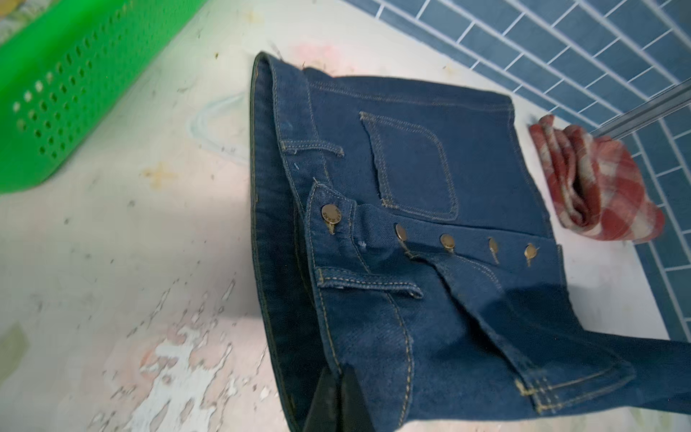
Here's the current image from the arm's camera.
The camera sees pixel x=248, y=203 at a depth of 22.0cm.
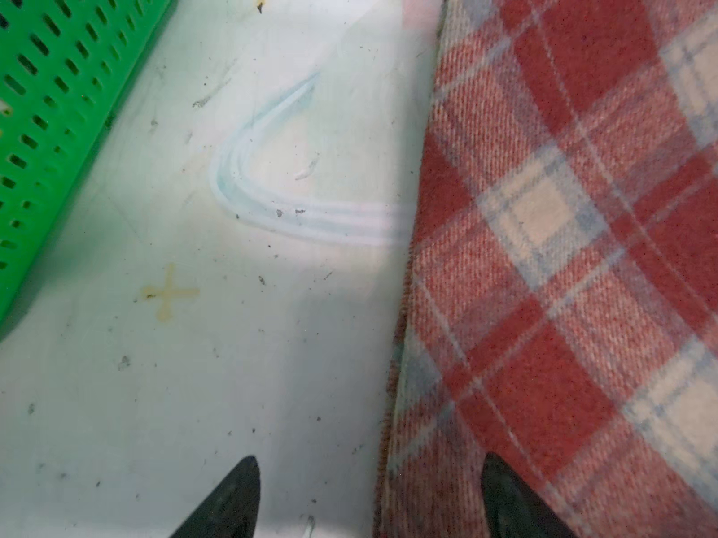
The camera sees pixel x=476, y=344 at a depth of 11.0cm.
